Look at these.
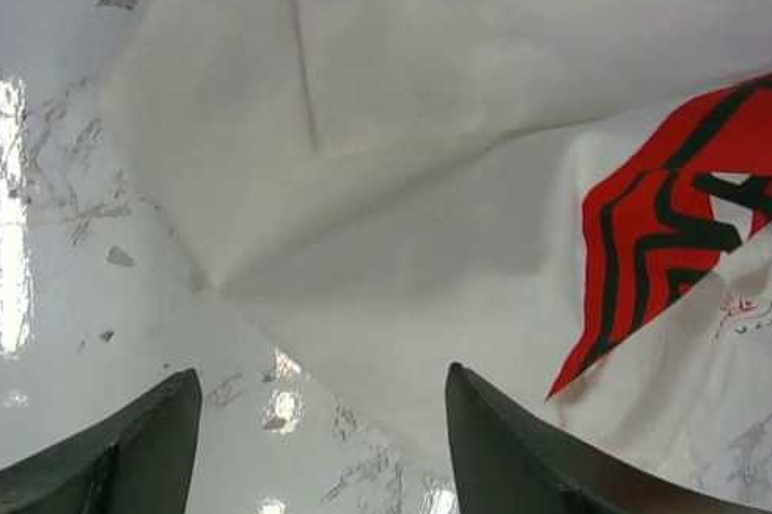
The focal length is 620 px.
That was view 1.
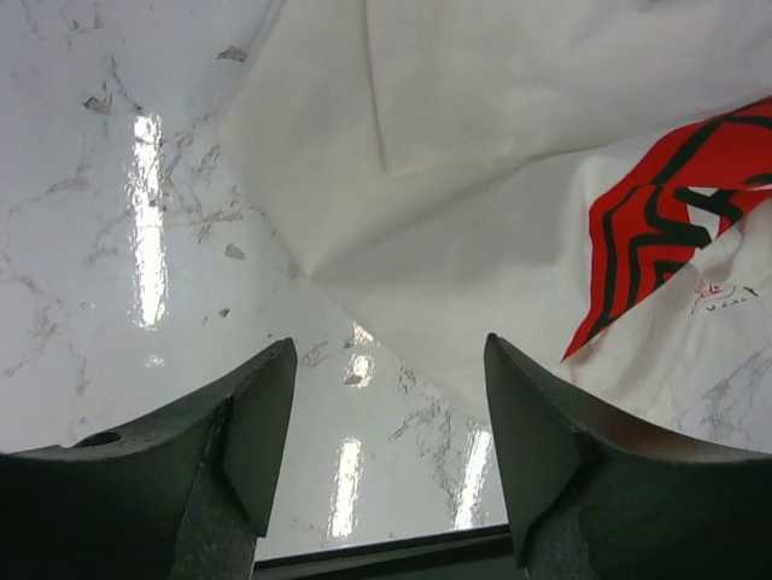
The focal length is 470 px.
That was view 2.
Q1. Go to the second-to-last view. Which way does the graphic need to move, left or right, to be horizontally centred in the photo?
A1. left

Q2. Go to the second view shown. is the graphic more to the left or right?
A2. right

